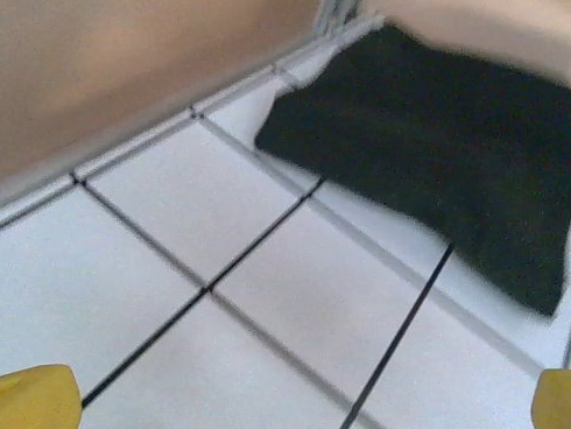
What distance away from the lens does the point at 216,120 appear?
0.337 m

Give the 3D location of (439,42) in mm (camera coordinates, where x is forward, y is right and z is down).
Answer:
(514, 174, -193)

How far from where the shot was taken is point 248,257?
27.1 cm

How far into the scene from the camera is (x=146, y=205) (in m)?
0.273

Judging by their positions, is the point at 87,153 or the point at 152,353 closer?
the point at 152,353

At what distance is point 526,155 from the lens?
0.352 m

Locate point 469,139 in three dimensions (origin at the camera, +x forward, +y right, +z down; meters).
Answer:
(0.341, 0.138, -0.056)

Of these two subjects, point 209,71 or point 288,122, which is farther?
point 209,71

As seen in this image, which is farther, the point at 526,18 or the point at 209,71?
the point at 526,18

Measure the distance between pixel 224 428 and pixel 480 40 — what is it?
467 millimetres

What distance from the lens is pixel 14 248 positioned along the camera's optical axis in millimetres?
234

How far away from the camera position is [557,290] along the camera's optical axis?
0.290 metres

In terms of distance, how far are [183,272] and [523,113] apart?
305 mm

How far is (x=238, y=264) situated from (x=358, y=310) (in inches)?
2.96

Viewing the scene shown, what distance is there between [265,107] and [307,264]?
14.4 centimetres

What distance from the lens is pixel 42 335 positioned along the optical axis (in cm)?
21.2

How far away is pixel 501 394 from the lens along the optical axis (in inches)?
10.19

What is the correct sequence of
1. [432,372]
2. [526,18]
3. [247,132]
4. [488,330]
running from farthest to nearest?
[526,18], [247,132], [488,330], [432,372]

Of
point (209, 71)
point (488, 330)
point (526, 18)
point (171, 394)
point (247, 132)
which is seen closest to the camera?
point (171, 394)

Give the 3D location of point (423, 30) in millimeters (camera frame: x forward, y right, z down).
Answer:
(518, 156, -207)

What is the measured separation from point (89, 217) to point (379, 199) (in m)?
0.183

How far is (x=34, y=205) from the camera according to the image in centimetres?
25.3

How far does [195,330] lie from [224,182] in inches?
4.13
